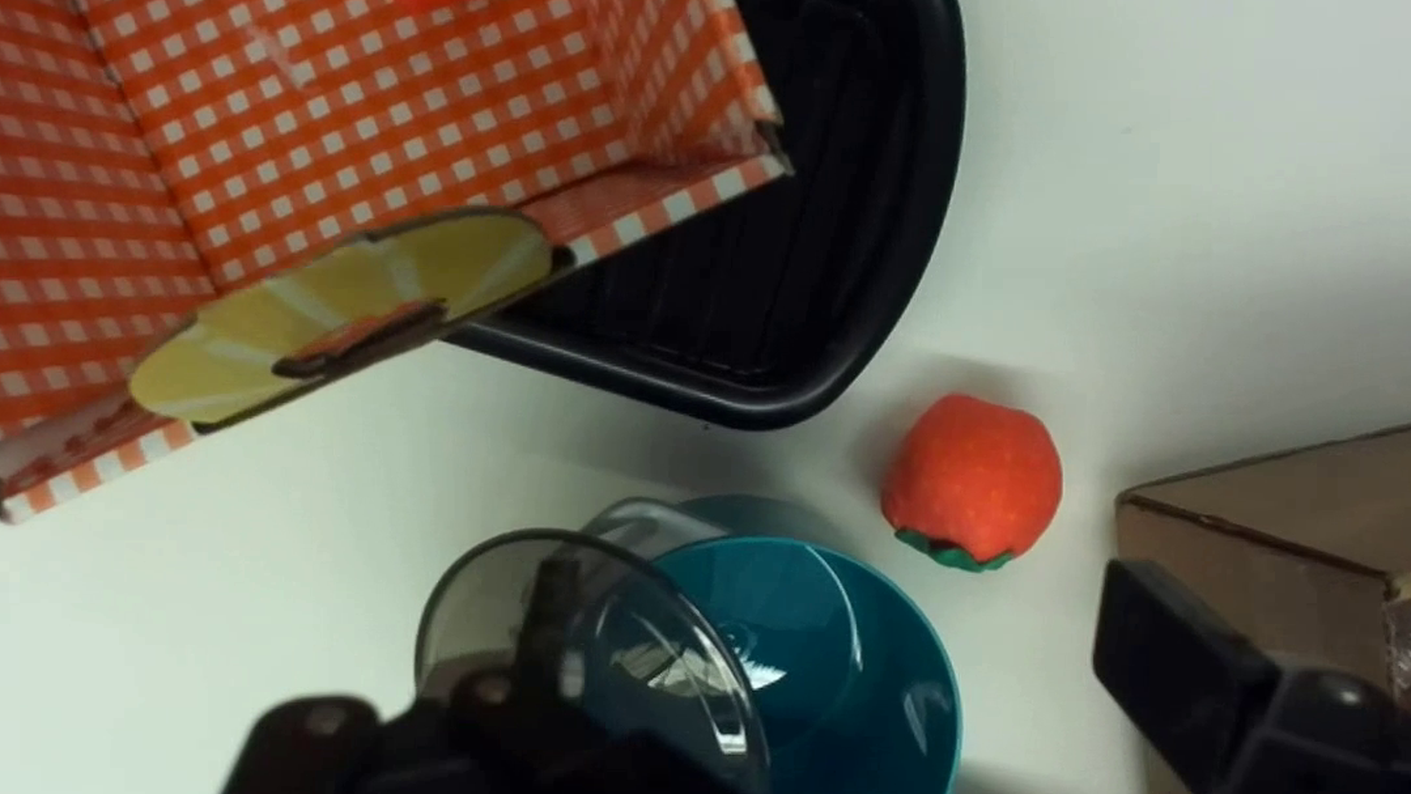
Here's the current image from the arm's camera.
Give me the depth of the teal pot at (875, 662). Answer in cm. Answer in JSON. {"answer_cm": 31.6}
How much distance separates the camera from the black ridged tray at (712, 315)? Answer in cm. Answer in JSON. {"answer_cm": 32.0}
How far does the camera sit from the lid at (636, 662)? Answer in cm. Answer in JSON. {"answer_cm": 24.2}
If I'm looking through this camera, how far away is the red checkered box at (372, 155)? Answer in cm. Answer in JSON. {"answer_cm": 27.3}
